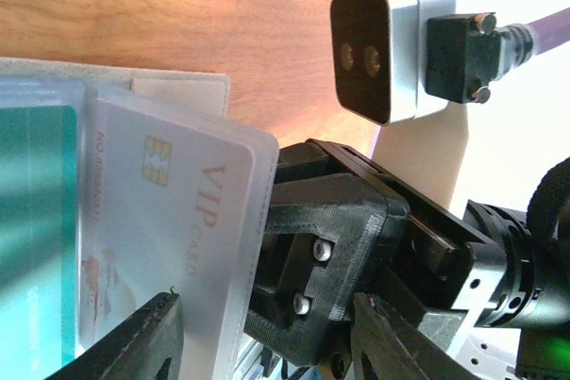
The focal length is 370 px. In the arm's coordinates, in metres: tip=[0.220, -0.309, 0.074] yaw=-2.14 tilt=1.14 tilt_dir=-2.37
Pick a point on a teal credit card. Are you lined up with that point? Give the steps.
Teal credit card: pixel (21, 150)
Spot straight below the gripper: (92, 237)
Error right in the picture ≈ -0.008 m
Error up in the picture ≈ 0.038 m
Picture right, in the arm's axes = (cos(yaw), sin(yaw)) = (cos(-2.14), sin(-2.14)) = (-0.539, -0.842)
Picture up, in the arm's axes = (-sin(yaw), cos(yaw)) = (0.842, -0.539)
Move = error right × picture right + error up × picture up = -0.008 × (-0.539, -0.842) + 0.038 × (0.842, -0.539) = (0.036, -0.014) m
Target = tip + move = (0.220, -0.309) + (0.036, -0.014) = (0.256, -0.323) m
Length of the move = √(0.036² + (-0.014)²) = 0.039 m
Lined up (within 0.02 m)? 0.039 ≥ 0.02, so no
